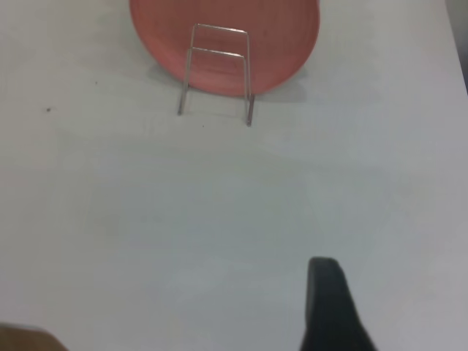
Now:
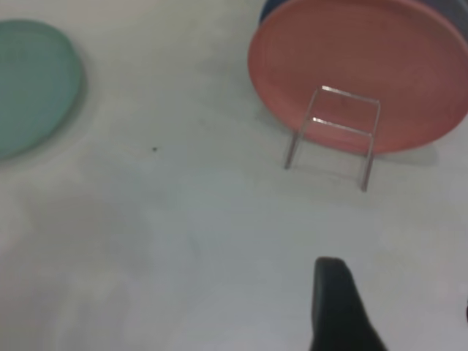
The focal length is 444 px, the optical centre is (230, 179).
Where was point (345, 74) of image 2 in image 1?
[218, 19]
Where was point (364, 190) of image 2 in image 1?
[249, 125]
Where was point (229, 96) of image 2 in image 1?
[120, 60]
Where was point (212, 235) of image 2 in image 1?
[114, 176]
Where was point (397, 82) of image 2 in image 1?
[261, 22]
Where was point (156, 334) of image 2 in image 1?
[65, 268]
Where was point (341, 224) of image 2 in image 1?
[233, 154]
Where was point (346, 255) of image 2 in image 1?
[239, 177]
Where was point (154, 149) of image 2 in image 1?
[48, 110]
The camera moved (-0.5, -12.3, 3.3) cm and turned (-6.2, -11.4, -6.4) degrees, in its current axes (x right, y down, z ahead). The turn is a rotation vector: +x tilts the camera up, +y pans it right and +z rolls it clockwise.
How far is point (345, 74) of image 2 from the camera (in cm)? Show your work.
Match in image 1: (218, 19)
Lens distortion: small
With the camera's turn undone = (218, 19) rotated by (6.2, 11.4, 6.4) degrees = (331, -37)
Disparity in y = -37 - 74 = -111 px
Pixels from centre = -37 - 179 = -216 px
Depth = (focal length * move down - pixels from centre * move ahead) / disparity = (444 * (-12.3) - (-216) * 3.3) / (-111) = (-5461.2 - (-712.8)) / (-111) = -4748.4 / (-111) = 42.8 cm
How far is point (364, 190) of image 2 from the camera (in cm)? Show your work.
Match in image 1: (249, 125)
Lens distortion: small
With the camera's turn undone = (249, 125) rotated by (6.2, 11.4, 6.4) degrees = (350, 81)
Disparity in y = 81 - 190 = -109 px
Pixels from centre = 81 - 179 = -98 px
Depth = (focal length * move down - pixels from centre * move ahead) / disparity = (444 * (-12.3) - (-98) * 3.3) / (-109) = (-5461.2 - (-323.4)) / (-109) = -5137.8 / (-109) = 47.1 cm
